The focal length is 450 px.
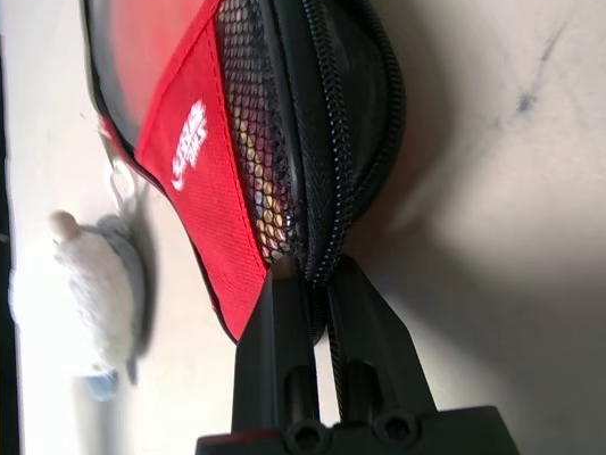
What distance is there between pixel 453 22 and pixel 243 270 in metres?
0.111

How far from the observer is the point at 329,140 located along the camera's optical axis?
0.363 feet

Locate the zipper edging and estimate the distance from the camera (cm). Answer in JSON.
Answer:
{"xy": [339, 158], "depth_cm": 11.1}

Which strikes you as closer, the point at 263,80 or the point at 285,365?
the point at 285,365

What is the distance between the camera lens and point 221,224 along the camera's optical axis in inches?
6.53

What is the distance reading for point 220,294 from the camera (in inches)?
7.46

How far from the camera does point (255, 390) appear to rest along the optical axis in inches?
3.25

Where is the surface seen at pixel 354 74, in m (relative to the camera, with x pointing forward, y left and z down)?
(0.127, -0.014, -0.043)

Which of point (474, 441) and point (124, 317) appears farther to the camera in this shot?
point (124, 317)

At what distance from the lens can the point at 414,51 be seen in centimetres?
16.3

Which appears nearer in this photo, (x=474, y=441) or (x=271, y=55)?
(x=474, y=441)

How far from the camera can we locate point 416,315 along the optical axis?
0.524ft

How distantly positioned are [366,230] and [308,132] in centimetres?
7.7

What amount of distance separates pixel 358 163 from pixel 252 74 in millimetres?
40

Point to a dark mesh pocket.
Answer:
(257, 135)

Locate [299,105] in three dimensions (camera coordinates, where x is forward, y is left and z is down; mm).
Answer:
(111, 1, -30)

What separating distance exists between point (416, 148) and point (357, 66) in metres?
0.045

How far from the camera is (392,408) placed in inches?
3.07

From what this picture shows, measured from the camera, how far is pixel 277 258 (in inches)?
4.74
